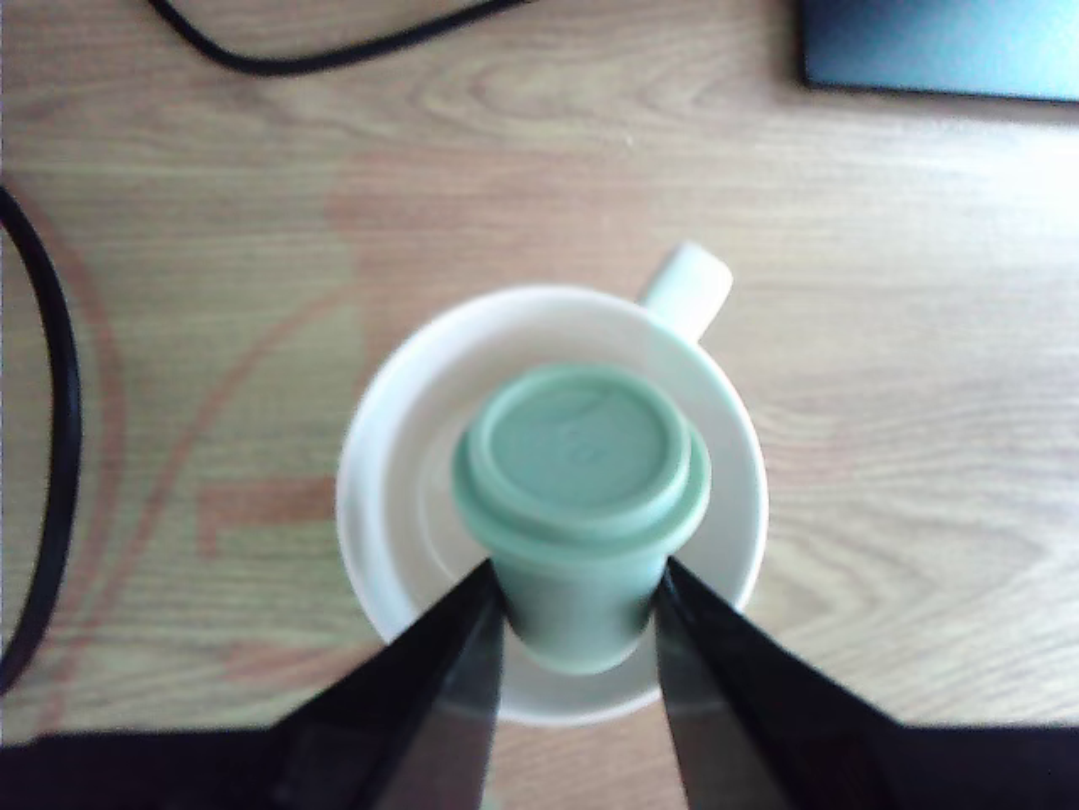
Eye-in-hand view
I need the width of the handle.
0.6 inches
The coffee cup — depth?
6.5 inches
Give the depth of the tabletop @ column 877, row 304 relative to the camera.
9.6 inches
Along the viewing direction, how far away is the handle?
6.6 inches
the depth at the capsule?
3.5 inches
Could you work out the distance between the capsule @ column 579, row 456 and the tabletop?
7.5 inches
